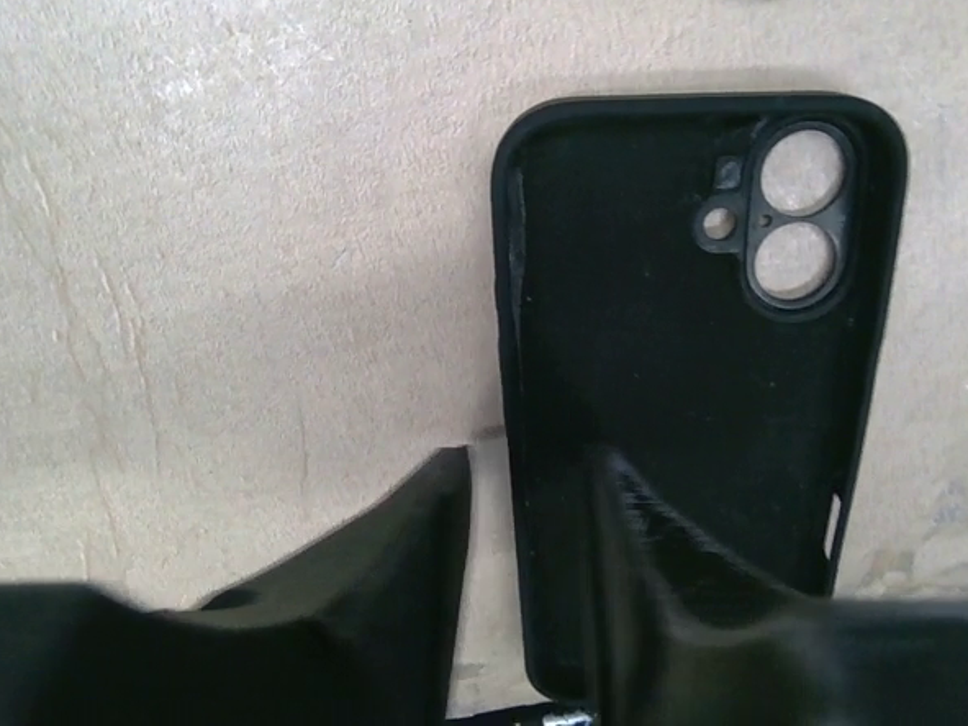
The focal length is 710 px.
Left/right offset of the black phone case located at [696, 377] with respect to the end effector? (Unit: centimeters) Positive means right.
3.6
how far till the fingertips are even with the black phone case
(Unit: centimeters)
1.5
